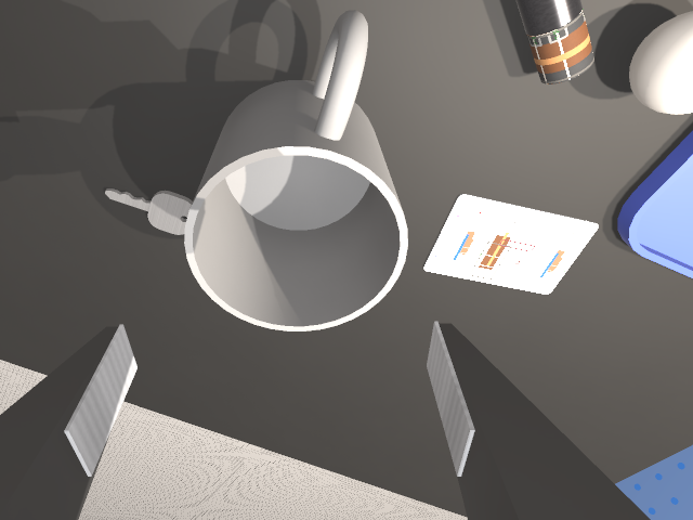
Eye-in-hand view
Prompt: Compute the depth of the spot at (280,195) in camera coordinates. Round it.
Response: 24 cm.

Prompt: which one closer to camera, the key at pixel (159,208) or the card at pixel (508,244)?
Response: The key.

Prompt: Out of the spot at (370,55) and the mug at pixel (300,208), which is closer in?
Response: The spot at (370,55).

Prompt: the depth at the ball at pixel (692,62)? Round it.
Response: 19 cm.

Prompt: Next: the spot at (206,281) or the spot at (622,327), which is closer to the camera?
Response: The spot at (206,281).

